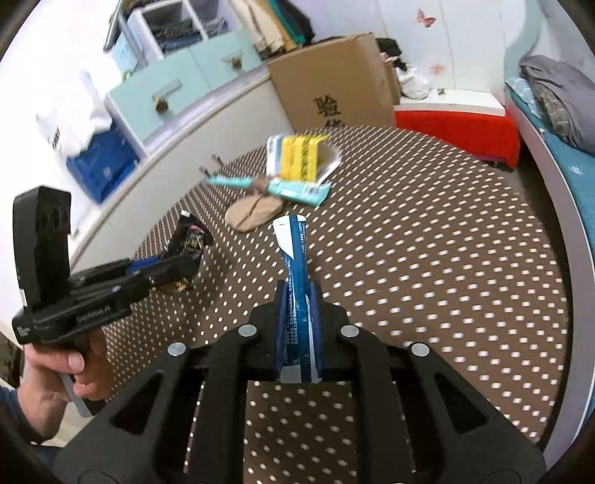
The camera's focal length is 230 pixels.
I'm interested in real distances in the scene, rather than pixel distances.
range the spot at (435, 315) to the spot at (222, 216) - 10.5 inches
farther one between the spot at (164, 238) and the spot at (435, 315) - the spot at (164, 238)
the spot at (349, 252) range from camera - 7.2 inches
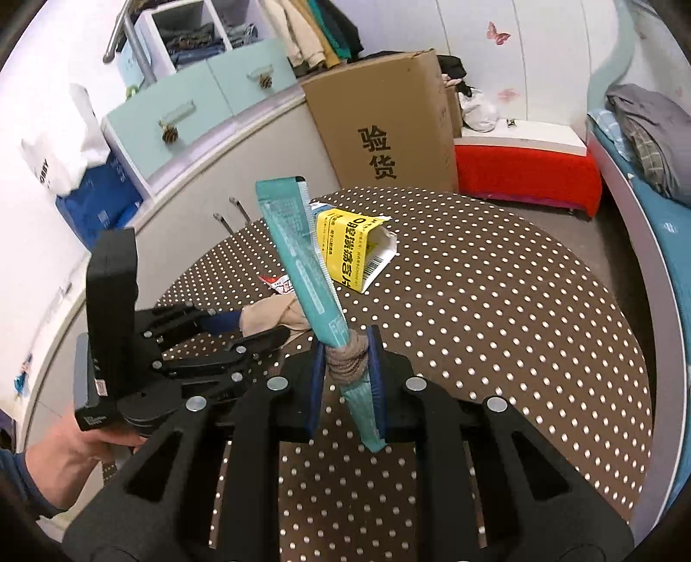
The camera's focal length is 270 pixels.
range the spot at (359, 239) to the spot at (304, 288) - 4.5 inches
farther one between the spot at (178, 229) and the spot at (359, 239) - the spot at (178, 229)
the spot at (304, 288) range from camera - 3.8 inches
